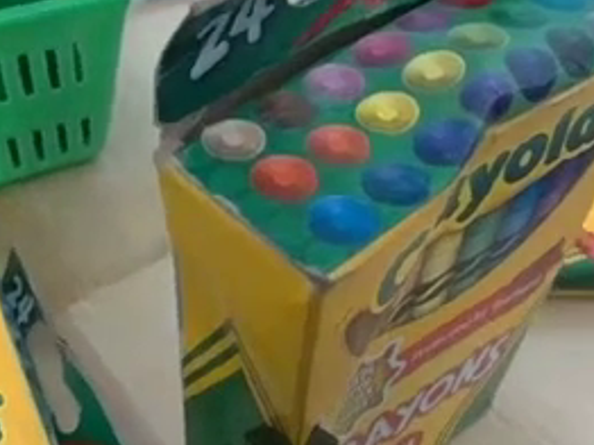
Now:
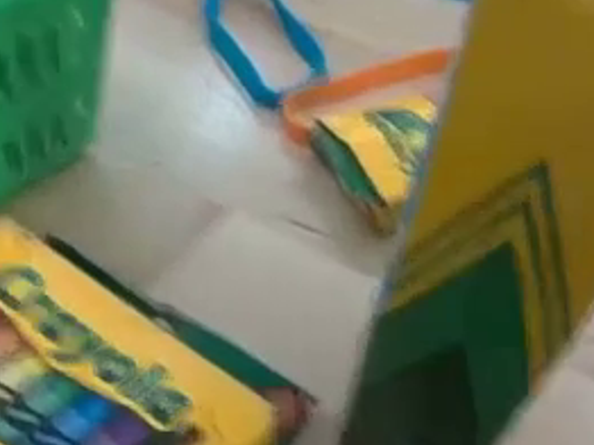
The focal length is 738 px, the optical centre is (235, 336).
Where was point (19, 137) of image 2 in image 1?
[21, 135]
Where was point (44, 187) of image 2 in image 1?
[48, 179]
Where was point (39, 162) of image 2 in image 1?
[42, 159]
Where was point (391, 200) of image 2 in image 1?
hidden
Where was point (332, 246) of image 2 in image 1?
hidden
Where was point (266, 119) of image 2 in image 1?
hidden
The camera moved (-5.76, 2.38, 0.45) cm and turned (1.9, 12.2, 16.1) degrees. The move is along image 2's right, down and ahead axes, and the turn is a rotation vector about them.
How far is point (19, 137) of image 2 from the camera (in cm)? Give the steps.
In image 1: (21, 135)
Lens distortion: small
Corrected for the turn = (21, 135) rotated by (-1.9, -12.2, -16.1) degrees = (-210, 239)
Disparity in x = -210 - 19 = -229 px
Pixels from centre = -210 - 235 = -445 px
Depth = (focal length · move right - pixels from centre · move ahead) / disparity = (738 · (-5.76) - (-445) · 0.45) / (-229) = (-4250.88 - (-200.25)) / (-229) = -4050.63 / (-229) = 17.7 cm
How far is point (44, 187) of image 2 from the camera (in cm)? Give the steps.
In image 1: (48, 179)
Lens distortion: small
Corrected for the turn = (48, 179) rotated by (-1.9, -12.2, -16.1) degrees = (-165, 277)
Disparity in x = -165 - 44 = -209 px
Pixels from centre = -165 - 235 = -400 px
Depth = (focal length · move right - pixels from centre · move ahead) / disparity = (738 · (-5.76) - (-400) · 0.45) / (-209) = (-4250.88 - (-180)) / (-209) = -4070.88 / (-209) = 19.5 cm
